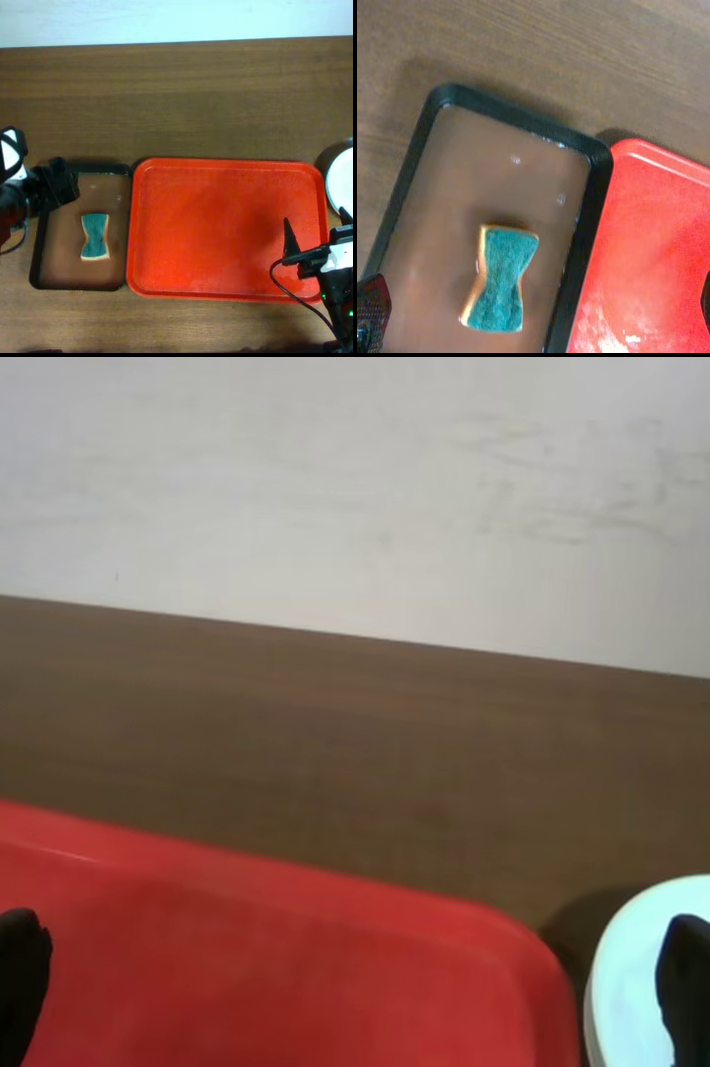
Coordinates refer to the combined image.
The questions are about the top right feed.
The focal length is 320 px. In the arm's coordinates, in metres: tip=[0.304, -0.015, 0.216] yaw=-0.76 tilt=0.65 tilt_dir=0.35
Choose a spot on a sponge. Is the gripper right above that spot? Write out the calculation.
Sponge: pixel (500, 292)
Going straight down, the gripper lands at: (473, 236)
Gap right in the picture: about 0.023 m
Gap up in the picture: about -0.047 m
Picture right, in the arm's axes = (cos(yaw), sin(yaw)) = (cos(-0.76), sin(-0.76)) = (0.725, -0.689)
Picture up, in the arm's axes = (-sin(yaw), cos(yaw)) = (0.689, 0.725)
Move = gap right * picture right + gap up * picture up = 0.023 * (0.725, -0.689) + (-0.047) * (0.689, 0.725) = (-0.016, -0.050) m
Goal = tip + move = (0.304, -0.015) + (-0.016, -0.050) = (0.288, -0.065) m
Distance to move = sqrt((-0.016)^2 + (-0.050)^2) = 0.052 m
Lined up (within 0.02 m)? 0.052 >= 0.02, so no
